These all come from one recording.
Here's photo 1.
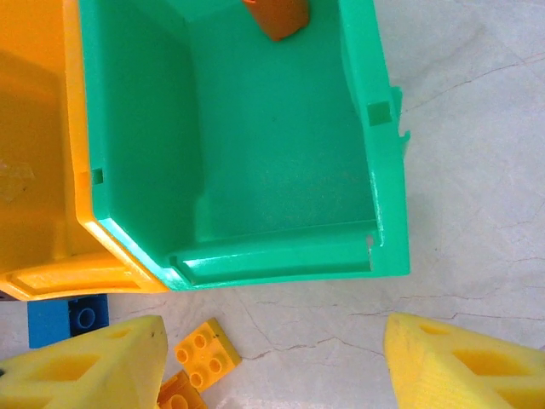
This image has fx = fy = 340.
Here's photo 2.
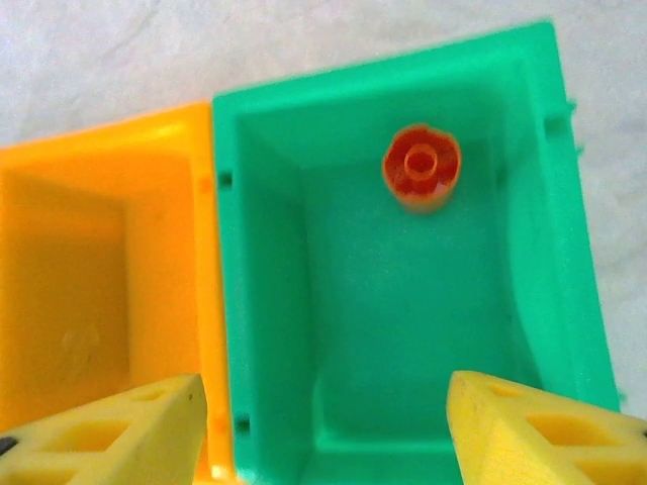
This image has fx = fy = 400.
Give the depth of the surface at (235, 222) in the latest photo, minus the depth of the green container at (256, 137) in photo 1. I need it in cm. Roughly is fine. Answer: -5
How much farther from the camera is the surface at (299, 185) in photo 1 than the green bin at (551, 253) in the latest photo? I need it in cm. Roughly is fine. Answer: 7
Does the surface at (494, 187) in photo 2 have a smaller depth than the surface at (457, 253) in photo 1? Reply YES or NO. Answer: NO
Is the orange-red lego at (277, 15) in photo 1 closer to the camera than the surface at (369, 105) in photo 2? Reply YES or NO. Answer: NO
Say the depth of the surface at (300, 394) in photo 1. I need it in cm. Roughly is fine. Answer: 19
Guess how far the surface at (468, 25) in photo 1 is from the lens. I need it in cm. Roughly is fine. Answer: 16
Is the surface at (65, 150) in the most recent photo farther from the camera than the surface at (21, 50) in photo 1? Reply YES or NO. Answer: NO
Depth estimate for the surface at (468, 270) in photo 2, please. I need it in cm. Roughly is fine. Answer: 19
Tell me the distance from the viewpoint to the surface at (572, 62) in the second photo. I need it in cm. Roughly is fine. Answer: 19
